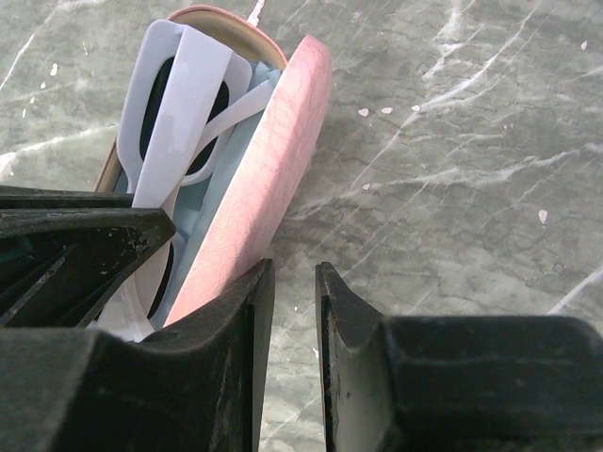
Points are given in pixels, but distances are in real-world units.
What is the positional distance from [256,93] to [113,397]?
0.139 m

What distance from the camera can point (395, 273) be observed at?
0.578 ft

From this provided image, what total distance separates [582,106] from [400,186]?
85mm

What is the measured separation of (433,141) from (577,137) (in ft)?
0.199

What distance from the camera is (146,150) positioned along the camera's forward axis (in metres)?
0.155

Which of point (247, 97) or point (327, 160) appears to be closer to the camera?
point (247, 97)

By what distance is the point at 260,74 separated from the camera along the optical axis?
0.155m

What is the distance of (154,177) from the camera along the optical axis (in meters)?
0.143

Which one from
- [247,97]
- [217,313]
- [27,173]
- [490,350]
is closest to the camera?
[490,350]

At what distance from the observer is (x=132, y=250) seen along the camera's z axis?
0.464ft

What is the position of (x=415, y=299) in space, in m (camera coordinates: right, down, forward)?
(0.051, 0.036, 0.175)

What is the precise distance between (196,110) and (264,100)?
3.0 cm

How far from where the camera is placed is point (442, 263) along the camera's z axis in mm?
172

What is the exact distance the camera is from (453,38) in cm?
16.8

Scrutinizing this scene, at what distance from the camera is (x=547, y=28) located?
16.1cm

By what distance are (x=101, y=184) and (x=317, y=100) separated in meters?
0.109

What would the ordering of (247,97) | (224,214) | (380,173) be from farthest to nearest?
(380,173) > (247,97) > (224,214)

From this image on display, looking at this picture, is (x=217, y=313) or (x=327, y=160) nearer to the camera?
(x=217, y=313)

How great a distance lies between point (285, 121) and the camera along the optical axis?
0.376ft

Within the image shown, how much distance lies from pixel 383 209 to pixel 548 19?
0.110 metres

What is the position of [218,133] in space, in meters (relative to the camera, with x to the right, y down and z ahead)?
(-0.038, -0.038, 0.157)

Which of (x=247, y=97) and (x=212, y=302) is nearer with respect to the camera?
(x=212, y=302)

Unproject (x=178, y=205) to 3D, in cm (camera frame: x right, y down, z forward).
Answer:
(-6.1, -0.8, 17.2)
